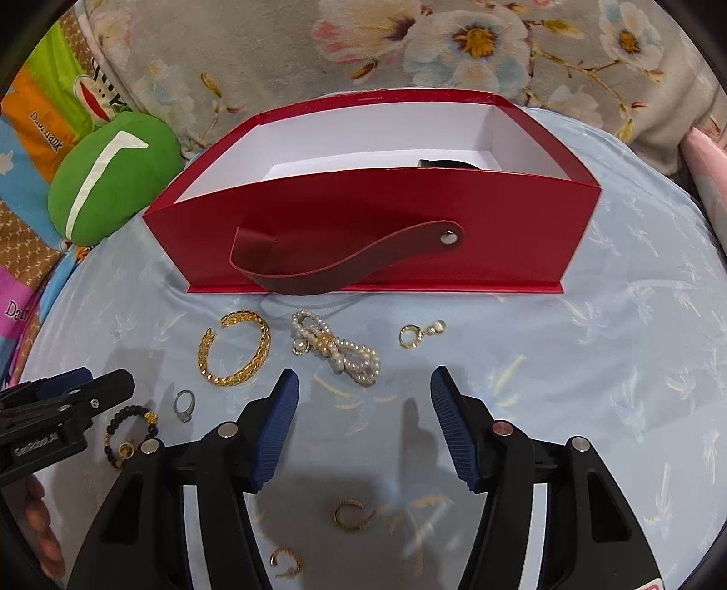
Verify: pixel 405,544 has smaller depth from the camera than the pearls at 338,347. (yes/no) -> yes
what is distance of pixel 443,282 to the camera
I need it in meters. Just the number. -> 0.193
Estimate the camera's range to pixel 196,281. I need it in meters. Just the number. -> 0.225
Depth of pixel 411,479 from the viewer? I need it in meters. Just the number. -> 0.122
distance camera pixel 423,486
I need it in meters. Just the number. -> 0.119
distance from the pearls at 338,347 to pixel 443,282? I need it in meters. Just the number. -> 0.086
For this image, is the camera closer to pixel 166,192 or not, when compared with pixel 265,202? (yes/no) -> no
